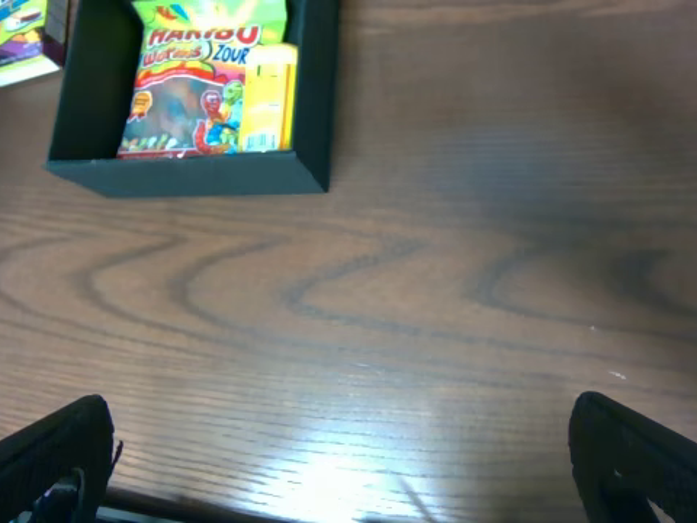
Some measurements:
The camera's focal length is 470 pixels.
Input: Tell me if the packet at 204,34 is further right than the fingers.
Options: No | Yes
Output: No
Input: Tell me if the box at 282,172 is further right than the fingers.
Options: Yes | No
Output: No
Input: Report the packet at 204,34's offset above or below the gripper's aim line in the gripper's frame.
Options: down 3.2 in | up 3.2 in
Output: up 3.2 in
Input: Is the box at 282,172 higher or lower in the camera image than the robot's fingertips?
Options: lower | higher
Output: higher
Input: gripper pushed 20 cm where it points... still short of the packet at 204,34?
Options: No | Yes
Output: Yes
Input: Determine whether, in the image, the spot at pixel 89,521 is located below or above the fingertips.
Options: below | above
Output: below
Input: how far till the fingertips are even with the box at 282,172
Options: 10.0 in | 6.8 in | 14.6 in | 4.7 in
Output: 10.0 in
